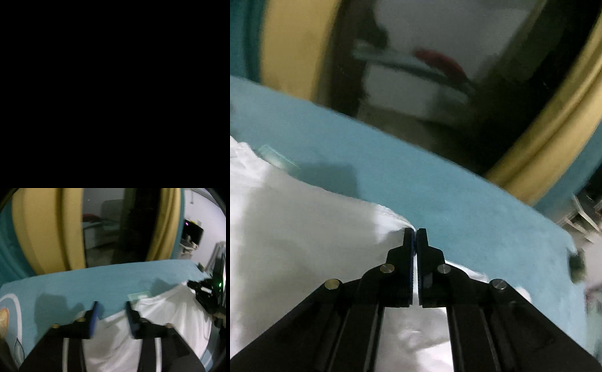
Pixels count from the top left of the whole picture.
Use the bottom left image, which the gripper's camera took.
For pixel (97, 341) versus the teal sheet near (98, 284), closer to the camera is pixel (97, 341).
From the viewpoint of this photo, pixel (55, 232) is 19.2 centimetres away.
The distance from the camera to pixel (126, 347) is 12.2 centimetres.
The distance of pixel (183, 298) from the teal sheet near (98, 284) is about 26.7 centimetres.
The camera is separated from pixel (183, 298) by 20.5 centimetres.
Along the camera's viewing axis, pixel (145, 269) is 28.7 centimetres out.
